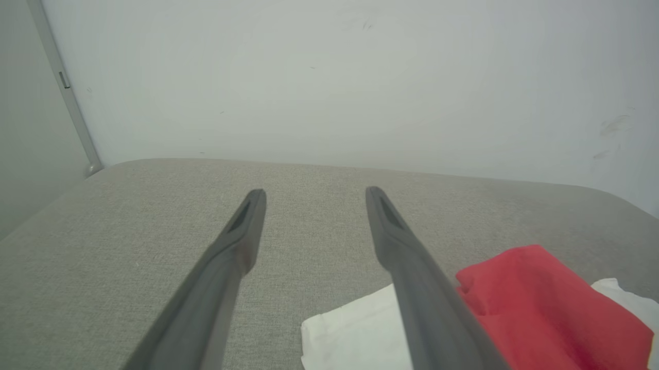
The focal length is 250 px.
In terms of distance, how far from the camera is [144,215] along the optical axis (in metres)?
0.326

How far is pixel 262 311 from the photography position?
0.752 ft

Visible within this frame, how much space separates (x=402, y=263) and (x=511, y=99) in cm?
72.1

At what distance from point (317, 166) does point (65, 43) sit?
0.600m

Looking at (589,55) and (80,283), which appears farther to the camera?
(589,55)

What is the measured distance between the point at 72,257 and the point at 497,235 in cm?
51.7

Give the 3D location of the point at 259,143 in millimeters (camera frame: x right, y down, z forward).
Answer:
(-174, -89, 644)

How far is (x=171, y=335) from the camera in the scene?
0.051m

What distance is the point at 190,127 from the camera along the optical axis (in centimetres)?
61.8

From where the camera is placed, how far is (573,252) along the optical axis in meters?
0.332

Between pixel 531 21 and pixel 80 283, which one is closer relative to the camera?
pixel 80 283

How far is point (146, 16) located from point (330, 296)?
2.055 feet

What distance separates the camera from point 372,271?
0.903 feet

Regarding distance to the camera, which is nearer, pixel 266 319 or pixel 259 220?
pixel 259 220

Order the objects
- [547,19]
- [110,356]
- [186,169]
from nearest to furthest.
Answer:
[110,356] → [186,169] → [547,19]

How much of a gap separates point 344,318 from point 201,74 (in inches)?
22.35

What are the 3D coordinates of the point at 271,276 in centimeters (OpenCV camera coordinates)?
(-5.8, 10.1, 26.0)

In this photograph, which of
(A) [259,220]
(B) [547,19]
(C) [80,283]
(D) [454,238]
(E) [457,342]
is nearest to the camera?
(E) [457,342]

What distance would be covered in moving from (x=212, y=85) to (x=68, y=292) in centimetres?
46.8

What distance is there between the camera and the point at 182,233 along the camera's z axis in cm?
30.1

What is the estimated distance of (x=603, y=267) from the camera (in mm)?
312

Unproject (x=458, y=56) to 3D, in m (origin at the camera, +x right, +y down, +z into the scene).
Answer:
(0.291, -0.272, 0.555)

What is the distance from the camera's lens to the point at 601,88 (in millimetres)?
607
